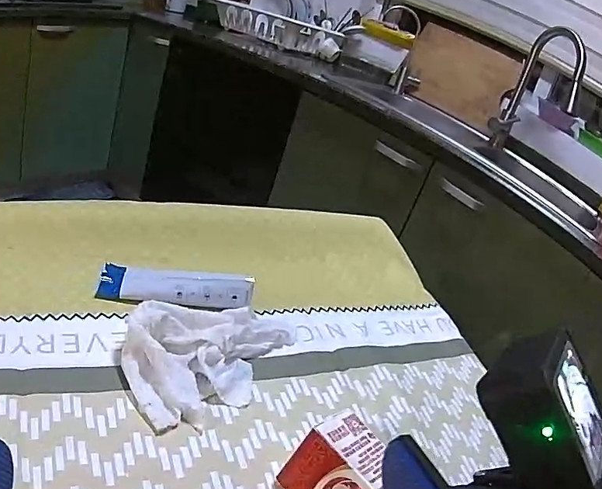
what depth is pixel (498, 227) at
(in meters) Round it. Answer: Somewhere near 0.94 m.
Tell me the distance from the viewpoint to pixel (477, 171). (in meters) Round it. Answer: I'd estimate 0.95 m.
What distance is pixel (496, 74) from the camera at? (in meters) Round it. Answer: Somewhere near 1.38 m.
